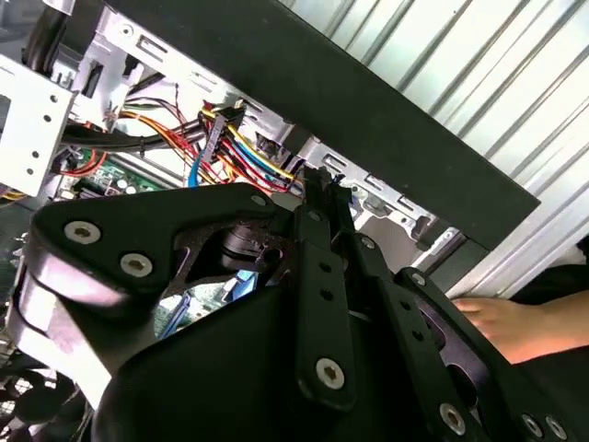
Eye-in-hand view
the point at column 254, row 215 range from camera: 10.7 cm
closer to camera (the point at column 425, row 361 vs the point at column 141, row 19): the point at column 425, row 361
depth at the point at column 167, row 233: 8.1 cm
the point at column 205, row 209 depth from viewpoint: 9.6 cm
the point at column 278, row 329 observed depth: 7.8 cm
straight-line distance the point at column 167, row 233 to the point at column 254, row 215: 3.1 cm
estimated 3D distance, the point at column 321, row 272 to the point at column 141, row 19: 11.6 cm
